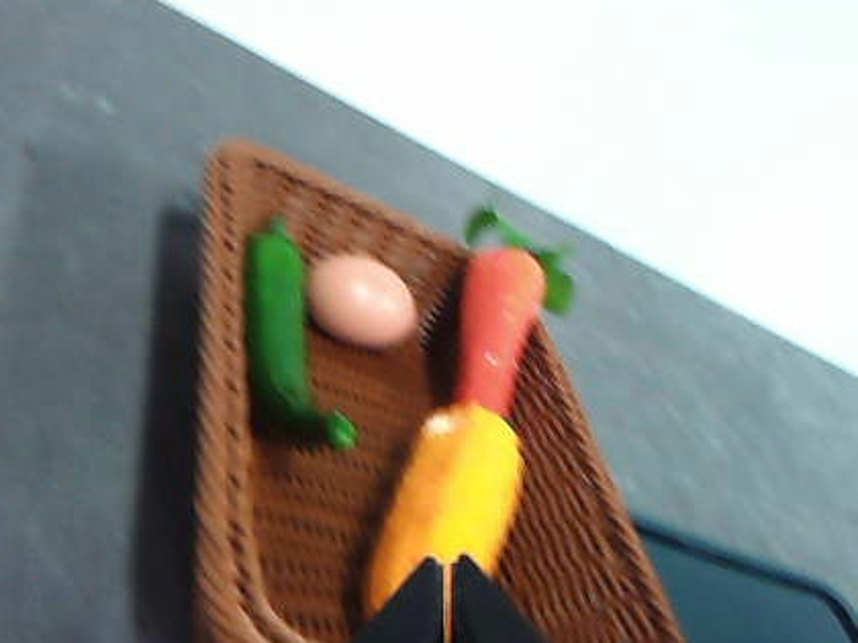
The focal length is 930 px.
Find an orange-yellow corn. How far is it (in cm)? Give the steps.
Location: (452, 499)
Endpoints: (394, 499), (506, 536)
Size in the image = sqrt((506 - 394)^2 + (536 - 499)^2) = 118 px
Actual size: about 4.6 cm
Depth = focal length * actual size / size in the image = 930 * 4.6 / 118 = 36.3 cm
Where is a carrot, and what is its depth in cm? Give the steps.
Location: (493, 323)
Endpoints: (460, 326), (531, 334)
Size in the image = sqrt((531 - 460)^2 + (334 - 326)^2) = 71 px
Actual size: about 3.7 cm
Depth = focal length * actual size / size in the image = 930 * 3.7 / 71 = 48.5 cm
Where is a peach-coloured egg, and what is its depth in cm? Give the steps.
Location: (364, 303)
Endpoints: (362, 256), (362, 345)
Size in the image = 345 - 256 = 89 px
Actual size: about 4.5 cm
Depth = focal length * actual size / size in the image = 930 * 4.5 / 89 = 47.0 cm
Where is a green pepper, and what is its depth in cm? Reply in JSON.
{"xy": [280, 335], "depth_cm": 39.4}
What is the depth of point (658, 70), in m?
0.832
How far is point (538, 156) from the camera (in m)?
0.862
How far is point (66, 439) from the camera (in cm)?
33.5
